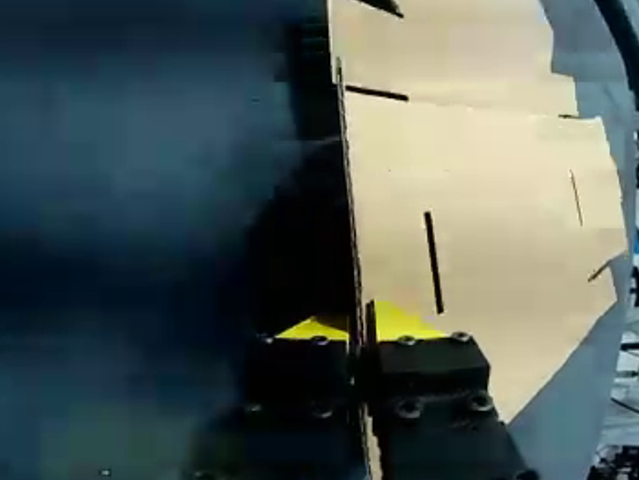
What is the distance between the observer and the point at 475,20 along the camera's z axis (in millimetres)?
191

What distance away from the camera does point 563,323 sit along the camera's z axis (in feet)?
0.73

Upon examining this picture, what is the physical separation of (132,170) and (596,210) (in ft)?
1.08

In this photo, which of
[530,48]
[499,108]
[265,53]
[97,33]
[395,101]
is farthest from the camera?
[530,48]

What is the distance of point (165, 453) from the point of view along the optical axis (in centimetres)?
9.9

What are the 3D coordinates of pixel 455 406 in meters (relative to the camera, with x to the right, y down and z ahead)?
(0.027, 0.037, 0.073)

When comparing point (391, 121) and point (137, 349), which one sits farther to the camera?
point (391, 121)

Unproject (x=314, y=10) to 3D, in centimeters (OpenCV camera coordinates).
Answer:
(-0.4, -9.3, 13.8)

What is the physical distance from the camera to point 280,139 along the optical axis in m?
0.13

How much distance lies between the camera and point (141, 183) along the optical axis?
0.339 feet

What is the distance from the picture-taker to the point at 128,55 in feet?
0.33

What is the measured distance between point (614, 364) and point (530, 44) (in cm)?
32.7

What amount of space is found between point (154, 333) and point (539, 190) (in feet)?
0.71

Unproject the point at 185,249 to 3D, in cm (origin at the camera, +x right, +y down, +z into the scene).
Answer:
(-3.9, 0.4, 10.9)

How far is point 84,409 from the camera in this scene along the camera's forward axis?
8.8 centimetres

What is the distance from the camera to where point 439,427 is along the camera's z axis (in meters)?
0.07

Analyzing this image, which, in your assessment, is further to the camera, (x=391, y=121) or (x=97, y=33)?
(x=391, y=121)

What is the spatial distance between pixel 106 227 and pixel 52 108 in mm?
39

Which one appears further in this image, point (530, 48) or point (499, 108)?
point (530, 48)

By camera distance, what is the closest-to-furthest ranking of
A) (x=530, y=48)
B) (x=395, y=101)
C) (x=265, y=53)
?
1. (x=265, y=53)
2. (x=395, y=101)
3. (x=530, y=48)

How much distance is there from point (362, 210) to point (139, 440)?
0.352 feet

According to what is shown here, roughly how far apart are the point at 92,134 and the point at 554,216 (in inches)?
9.91

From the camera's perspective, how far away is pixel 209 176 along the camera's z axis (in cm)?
11.4
